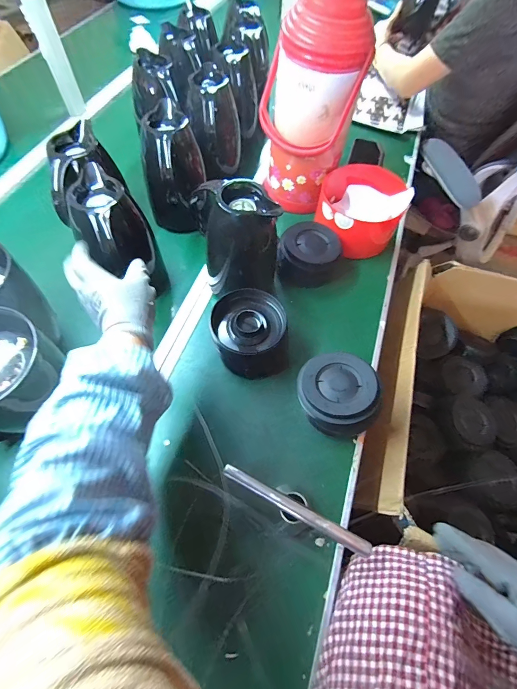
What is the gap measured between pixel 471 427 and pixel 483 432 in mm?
40

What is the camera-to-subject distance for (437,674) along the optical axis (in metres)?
0.327

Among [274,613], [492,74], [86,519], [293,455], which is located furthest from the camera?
[492,74]

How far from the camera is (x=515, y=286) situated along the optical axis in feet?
2.666

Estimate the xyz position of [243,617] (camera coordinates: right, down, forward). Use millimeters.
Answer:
(-19, 346, 413)

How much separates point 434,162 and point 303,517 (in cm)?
101.8

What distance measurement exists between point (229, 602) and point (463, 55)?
1.265m

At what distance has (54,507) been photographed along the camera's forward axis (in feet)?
0.800

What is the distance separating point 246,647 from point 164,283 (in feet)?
1.911

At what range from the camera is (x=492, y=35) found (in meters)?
0.776

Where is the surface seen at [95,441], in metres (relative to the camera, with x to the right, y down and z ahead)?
(-0.140, 0.083, 0.280)

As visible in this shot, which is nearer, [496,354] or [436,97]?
[496,354]

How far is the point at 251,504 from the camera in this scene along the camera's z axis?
18.65 inches

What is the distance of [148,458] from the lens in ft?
1.592

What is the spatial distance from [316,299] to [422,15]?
111.9 cm

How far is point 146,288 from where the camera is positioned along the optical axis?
391 millimetres

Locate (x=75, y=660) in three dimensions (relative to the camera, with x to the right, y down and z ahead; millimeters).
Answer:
(-98, 169, 174)

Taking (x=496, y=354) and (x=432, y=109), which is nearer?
(x=496, y=354)

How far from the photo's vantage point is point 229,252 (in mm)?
532

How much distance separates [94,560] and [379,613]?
324 mm

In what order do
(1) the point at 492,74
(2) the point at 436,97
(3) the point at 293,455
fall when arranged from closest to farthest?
1. (3) the point at 293,455
2. (1) the point at 492,74
3. (2) the point at 436,97

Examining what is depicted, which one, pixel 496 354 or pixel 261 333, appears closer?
pixel 261 333

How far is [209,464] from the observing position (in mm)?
498
